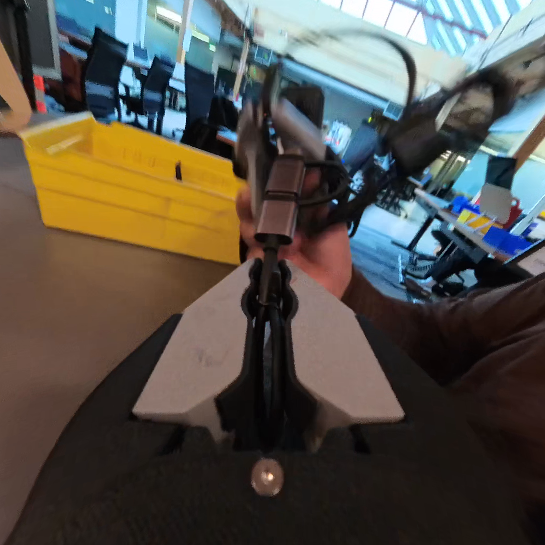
[request] Is the surface at (432,426) nearer the camera than the surface at (129,209) is? Answer yes or no.
[reply] yes
[request] closer one? the surface at (2,347) / the surface at (150,98)
[reply] the surface at (2,347)
[request] Please tell me the depth of the surface at (300,400) as seen from the camera. Measure in centimetres.
[reply] around 6.9 centimetres
[request] i need the depth for the surface at (364,206)
Measure in centimetres.
[reply] around 20.7 centimetres
